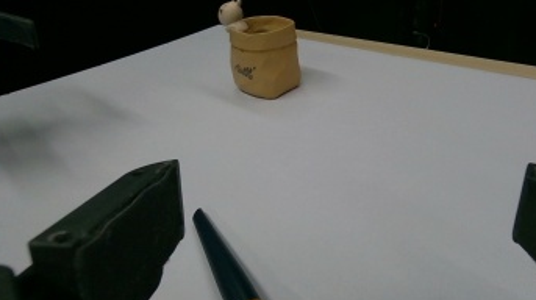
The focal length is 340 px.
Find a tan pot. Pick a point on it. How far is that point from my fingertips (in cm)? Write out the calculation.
Where the fingertips would meet: at (340, 171), depth ≈ 11.2 cm
Tan pot: at (264, 47), depth ≈ 35.9 cm
Ahead = object depth - fingertip depth = 35.9 - 11.2 = 24.7 cm
Right of the fingertips ≈ -6.0 cm
Down from the fingertips ≈ -11.3 cm
Distance = √(ahead² + right² + down²) = √(24.7² + (-6.0)² + (-11.3)²) = 27.8 cm
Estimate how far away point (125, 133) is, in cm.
35.8
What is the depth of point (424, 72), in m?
0.405
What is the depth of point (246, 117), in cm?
36.0
